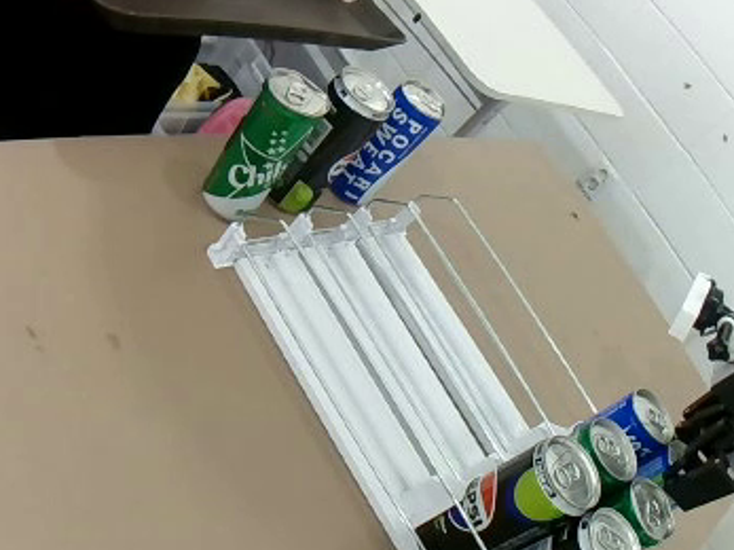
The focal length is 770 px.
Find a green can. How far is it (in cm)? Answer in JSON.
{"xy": [641, 502], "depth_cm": 53.0}
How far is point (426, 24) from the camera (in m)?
1.232
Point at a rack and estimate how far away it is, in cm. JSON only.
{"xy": [402, 386], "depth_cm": 63.9}
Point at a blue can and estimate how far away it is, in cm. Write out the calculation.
Location: (637, 415)
Opposite edges: (620, 400), (663, 450)
Apparent span = sqrt((663 - 620)**2 + (450 - 400)**2) = 66 px
Actual span ~ 5.4 cm
Depth = focal length * actual span / apparent span = 770 * 5.4 / 66 = 63.0 cm
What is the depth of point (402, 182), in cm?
81.2
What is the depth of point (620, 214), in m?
2.086
